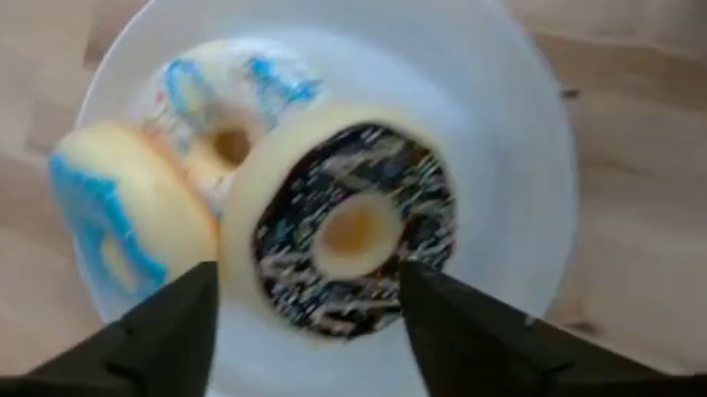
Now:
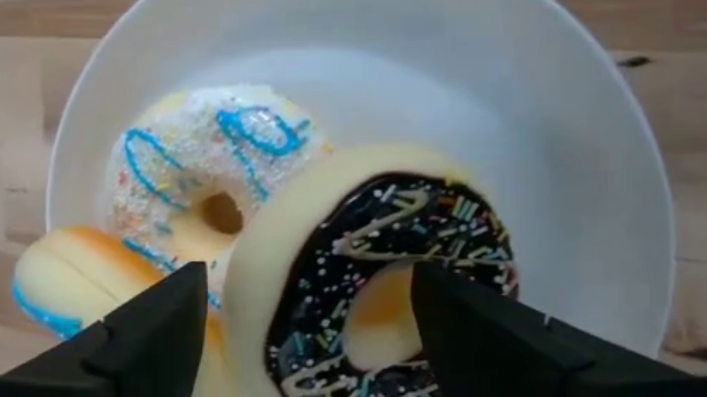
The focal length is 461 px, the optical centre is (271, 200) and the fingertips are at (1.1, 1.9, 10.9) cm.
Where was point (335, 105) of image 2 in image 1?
[340, 78]
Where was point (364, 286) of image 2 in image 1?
[341, 201]
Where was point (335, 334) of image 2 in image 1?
[310, 233]
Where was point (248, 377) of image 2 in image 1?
[235, 251]
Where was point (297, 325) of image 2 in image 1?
[286, 213]
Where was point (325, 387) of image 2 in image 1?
[292, 274]
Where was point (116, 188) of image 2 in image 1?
[152, 104]
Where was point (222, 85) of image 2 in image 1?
[256, 39]
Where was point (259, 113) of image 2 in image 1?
[285, 65]
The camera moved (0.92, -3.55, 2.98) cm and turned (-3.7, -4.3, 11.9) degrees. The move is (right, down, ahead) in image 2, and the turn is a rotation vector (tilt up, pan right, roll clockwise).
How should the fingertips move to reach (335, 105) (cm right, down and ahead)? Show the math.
In image 1: (340, 78)
Lens distortion: small
With the camera's turn undone = (340, 78) rotated by (3.7, 4.3, -11.9) degrees = (347, 28)
Parallax in y = 28 − 105 = -77 px
Pixels from centre = 28 − 200 = -172 px
Depth = (focal length × move down − pixels from centre × move ahead) / parallax = (461 × (-3.55) − (-172) × 2.98) / (-77) = (-1636.55 − (-512.56)) / (-77) = -1123.99 / (-77) = 14.6 cm
Right of the camera = (x − centre x) × depth / focal length = (335 − 271) × 14.6 / 461 = 2.0 cm
Down from the camera = (y − centre y) × depth / focal length = (105 − 200) × 14.6 / 461 = -3.0 cm
Offset = (right, down, depth) − fingertips = (2.0, -3.0, 14.6) − (1.1, 1.9, 10.9) = (0.9, -4.9, 3.7) cm
Is that point where the fingertips would close? no
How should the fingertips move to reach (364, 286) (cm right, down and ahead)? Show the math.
In image 1: (341, 201)
Lens distortion: small
With the camera's turn undone = (341, 201) rotated by (3.7, 4.3, -11.9) degrees = (372, 153)
Parallax in y = 153 − 286 = -133 px
Pixels from centre = 153 − 200 = -47 px
Depth = (focal length × move down − pixels from centre × move ahead) / parallax = (461 × (-3.55) − (-47) × 2.98) / (-133) = (-1636.55 − (-140.06)) / (-133) = -1496.49 / (-133) = 11.3 cm
Right of the camera = (x − centre x) × depth / focal length = (364 − 271) × 11.3 / 461 = 2.3 cm
Down from the camera = (y − centre y) × depth / focal length = (286 − 200) × 11.3 / 461 = 2.1 cm
Offset = (right, down, depth) − fingertips = (2.3, 2.1, 11.3) − (1.1, 1.9, 10.9) = (1.2, 0.2, 0.4) cm
Is that point where the fingertips would close? yes
